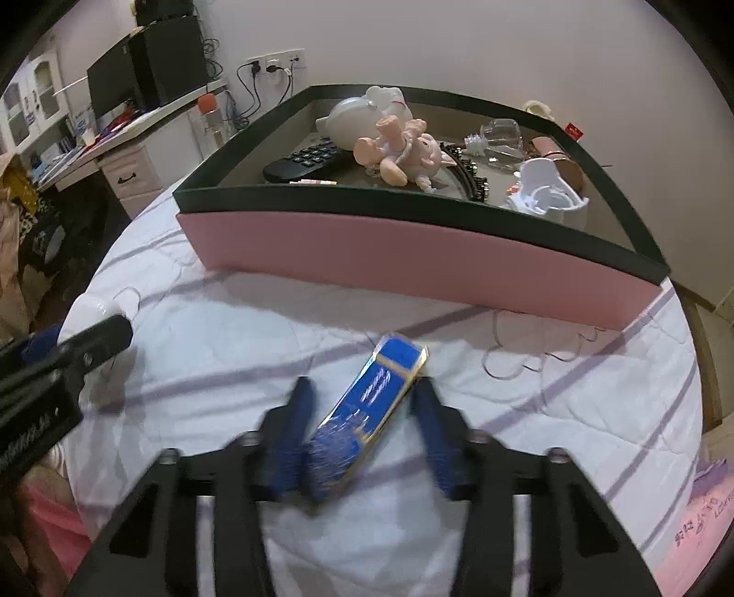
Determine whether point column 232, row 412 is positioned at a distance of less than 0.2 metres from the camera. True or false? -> true
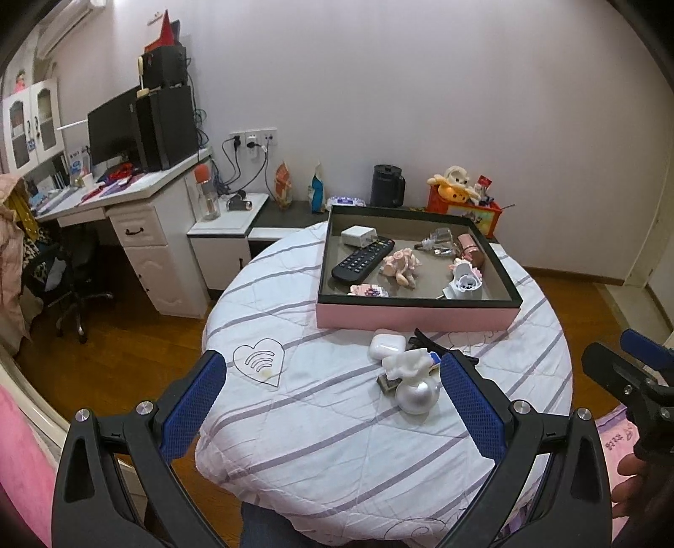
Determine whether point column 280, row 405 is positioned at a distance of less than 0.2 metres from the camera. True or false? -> false
